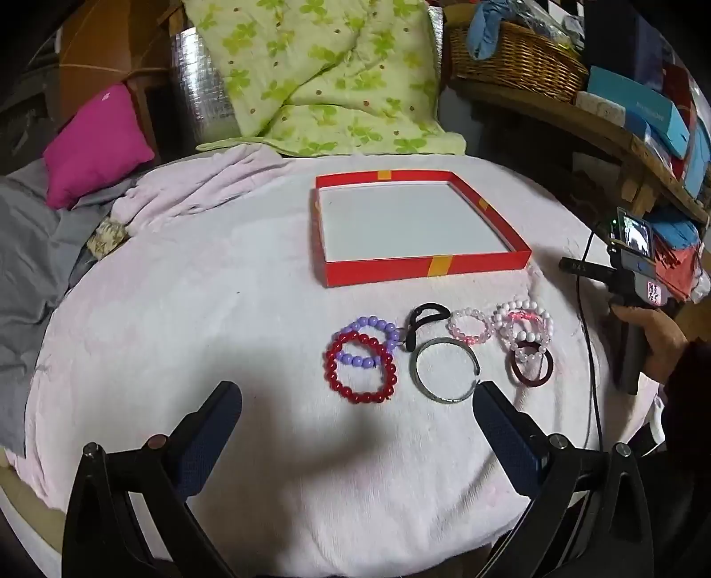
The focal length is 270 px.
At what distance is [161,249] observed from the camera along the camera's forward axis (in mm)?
385

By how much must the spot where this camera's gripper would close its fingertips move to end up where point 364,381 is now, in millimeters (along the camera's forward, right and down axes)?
(92, 8, 29)

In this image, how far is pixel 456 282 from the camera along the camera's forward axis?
0.29m

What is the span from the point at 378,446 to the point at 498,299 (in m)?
0.20

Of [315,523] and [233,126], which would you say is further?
[233,126]

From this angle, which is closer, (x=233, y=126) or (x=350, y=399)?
(x=350, y=399)

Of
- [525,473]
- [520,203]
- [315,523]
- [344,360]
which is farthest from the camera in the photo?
[520,203]

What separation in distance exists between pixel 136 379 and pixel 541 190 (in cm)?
85.7

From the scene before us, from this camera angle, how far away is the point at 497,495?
0.15 meters

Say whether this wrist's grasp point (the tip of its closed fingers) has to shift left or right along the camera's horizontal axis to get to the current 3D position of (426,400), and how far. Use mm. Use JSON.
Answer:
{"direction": "right", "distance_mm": 59}

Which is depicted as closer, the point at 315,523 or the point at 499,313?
the point at 315,523

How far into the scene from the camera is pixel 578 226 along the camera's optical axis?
1.379 feet

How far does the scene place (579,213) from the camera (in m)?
0.64

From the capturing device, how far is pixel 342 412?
20.6cm

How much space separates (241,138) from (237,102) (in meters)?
0.22

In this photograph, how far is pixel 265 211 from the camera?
42.9cm

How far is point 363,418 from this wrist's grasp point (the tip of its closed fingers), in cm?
9.1

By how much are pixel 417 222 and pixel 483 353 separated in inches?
8.49

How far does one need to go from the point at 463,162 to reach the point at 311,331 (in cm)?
64.4

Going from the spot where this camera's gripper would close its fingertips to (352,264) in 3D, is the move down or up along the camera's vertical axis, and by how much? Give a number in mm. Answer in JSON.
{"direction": "up", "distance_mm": 76}

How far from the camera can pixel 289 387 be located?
221 millimetres

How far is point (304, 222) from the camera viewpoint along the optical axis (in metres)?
0.40

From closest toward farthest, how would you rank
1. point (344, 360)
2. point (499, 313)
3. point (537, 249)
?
point (344, 360) < point (499, 313) < point (537, 249)

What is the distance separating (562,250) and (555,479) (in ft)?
1.45

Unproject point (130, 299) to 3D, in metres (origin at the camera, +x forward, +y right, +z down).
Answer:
(0.303, -0.333, -0.009)

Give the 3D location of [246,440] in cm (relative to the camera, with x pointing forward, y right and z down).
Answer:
(18.9, -8.7, 10.9)

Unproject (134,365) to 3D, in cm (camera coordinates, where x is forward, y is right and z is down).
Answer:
(22.9, -25.0, 6.8)
